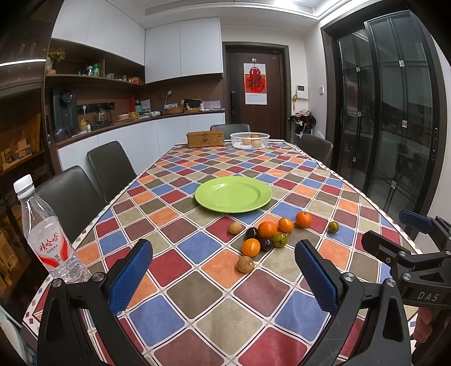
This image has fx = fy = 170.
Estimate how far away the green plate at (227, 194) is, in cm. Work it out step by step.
Physical span ≈ 21.7 cm
Opposite edges: (194, 194), (272, 194)
Span in pixels = 272 - 194 = 78 px
Distance = focal length · physical span / span in pixels = 170 · 21.7 / 78 = 47.3 cm
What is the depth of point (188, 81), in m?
2.023
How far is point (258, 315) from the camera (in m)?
0.193
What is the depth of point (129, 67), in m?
1.513
